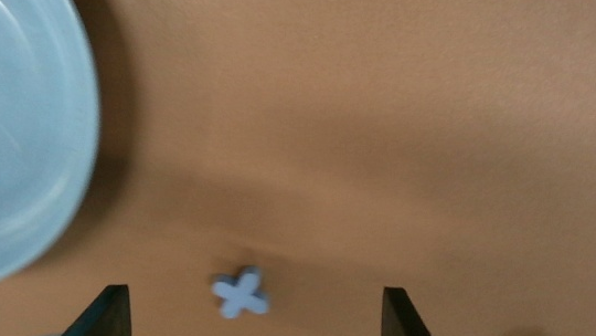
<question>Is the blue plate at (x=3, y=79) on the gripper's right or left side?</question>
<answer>Looks like left.</answer>
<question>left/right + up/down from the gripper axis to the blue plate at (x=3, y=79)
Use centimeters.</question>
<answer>It's 12.3 centimeters left and 9.2 centimeters up.</answer>
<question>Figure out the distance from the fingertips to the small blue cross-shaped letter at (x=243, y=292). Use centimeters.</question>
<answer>5.6 centimeters from the fingertips.</answer>
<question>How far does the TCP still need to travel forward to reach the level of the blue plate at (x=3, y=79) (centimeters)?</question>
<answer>Around 4.7 centimeters forward.</answer>
